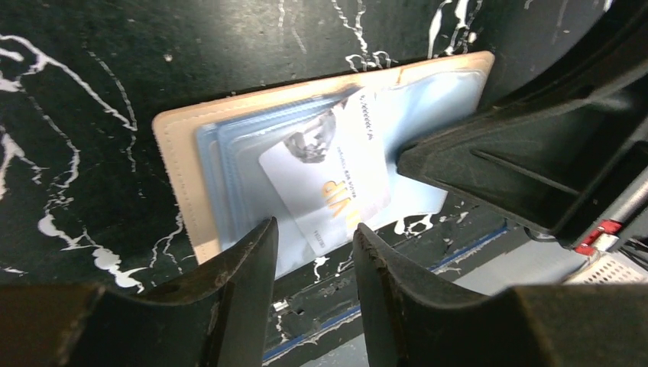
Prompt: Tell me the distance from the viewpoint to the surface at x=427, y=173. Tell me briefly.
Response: The surface at x=427, y=173 sits 166 mm from the camera.

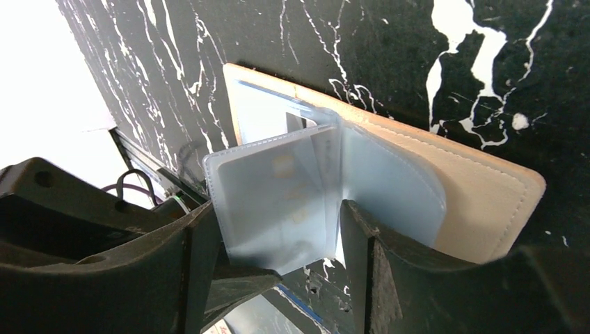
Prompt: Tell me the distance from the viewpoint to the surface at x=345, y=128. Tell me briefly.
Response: The surface at x=345, y=128 sits 126 mm from the camera.

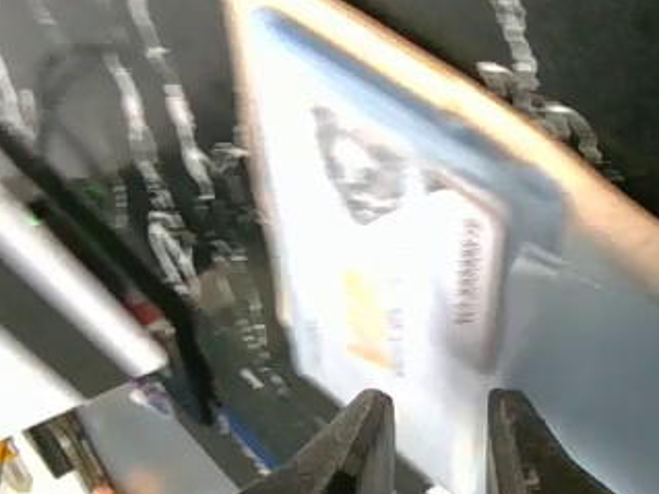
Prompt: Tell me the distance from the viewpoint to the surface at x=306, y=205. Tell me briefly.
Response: The surface at x=306, y=205 sits 173 mm from the camera.

